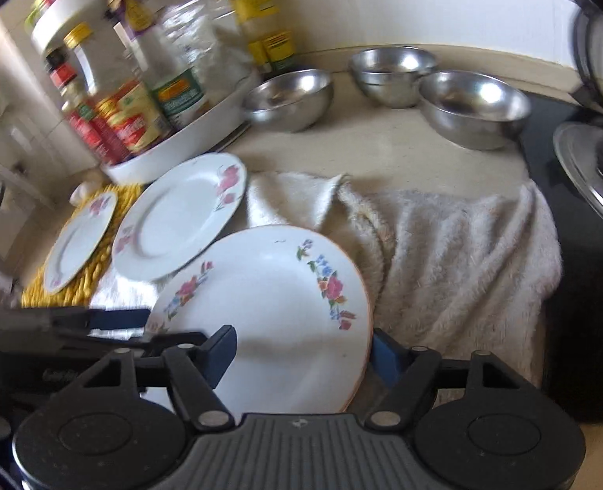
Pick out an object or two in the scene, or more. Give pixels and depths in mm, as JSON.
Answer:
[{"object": "towel", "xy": [455, 258], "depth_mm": 176}, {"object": "big plate", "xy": [266, 298], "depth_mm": 197}]

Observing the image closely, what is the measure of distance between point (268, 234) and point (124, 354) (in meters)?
0.156

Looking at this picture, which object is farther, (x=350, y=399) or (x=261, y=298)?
(x=261, y=298)

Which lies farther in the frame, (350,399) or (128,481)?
(350,399)

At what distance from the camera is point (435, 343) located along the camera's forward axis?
14.4 cm

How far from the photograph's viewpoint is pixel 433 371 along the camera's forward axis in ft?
0.244

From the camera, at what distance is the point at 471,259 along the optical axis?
6.74 inches

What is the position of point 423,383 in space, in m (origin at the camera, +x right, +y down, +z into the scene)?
(0.034, 0.037, 0.069)

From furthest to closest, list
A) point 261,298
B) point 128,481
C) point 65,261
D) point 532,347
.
1. point 65,261
2. point 261,298
3. point 532,347
4. point 128,481

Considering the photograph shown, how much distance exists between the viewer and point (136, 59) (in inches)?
10.30

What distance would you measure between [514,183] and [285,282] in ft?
0.702

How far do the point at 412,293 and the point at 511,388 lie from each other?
0.113 m

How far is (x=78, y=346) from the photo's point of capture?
104 mm

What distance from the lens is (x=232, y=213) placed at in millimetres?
251

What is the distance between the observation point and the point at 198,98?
329mm

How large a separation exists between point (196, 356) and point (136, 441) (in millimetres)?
56

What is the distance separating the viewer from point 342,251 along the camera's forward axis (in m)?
0.187

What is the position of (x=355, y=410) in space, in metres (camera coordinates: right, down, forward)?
(0.030, 0.089, 0.139)
